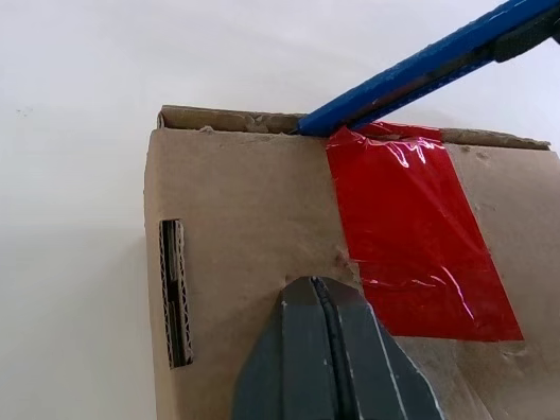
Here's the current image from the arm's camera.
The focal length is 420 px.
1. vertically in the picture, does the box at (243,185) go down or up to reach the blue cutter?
Up.
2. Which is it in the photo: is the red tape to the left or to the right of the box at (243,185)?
Right.
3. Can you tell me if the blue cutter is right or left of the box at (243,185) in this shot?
Right.
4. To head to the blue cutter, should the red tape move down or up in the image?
Up.
